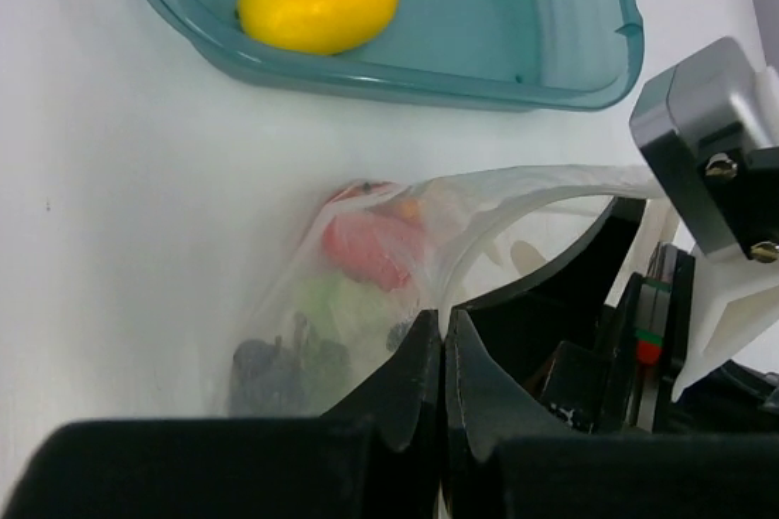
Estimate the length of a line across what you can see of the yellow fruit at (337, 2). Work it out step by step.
Physical size ≈ 10.5 cm
Opposite edges: (238, 2), (397, 2)
Size in the image = 397 - 238 = 159 px
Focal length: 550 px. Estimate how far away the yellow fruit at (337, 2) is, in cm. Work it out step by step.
Distance from the camera = focal length * physical size / size in the image = 550 * 10.5 / 159 = 36.3 cm
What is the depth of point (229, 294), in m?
0.335
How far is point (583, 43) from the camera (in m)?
0.470
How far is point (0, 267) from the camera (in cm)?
28.2
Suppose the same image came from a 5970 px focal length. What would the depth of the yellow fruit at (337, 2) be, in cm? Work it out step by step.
Distance from the camera = focal length * physical size / size in the image = 5970 * 10.5 / 159 = 394.2 cm
